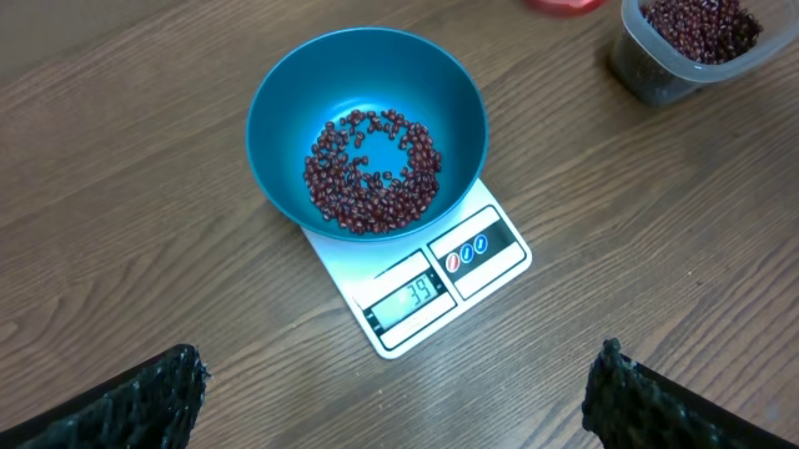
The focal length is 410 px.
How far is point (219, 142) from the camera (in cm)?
39.0
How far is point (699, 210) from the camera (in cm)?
37.2
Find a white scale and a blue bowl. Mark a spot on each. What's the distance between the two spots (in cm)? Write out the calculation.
White scale: at (412, 280), depth ≈ 32.9 cm
Blue bowl: at (367, 69), depth ≈ 33.1 cm
Gap in the image plane ≈ 17.6 cm
Depth gap = 33.1 - 32.9 = 0.2 cm
Distance = √(gap in the image plane² + depth gap²) = √(17.6² + 0.2²) = 17.6 cm
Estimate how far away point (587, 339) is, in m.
0.335
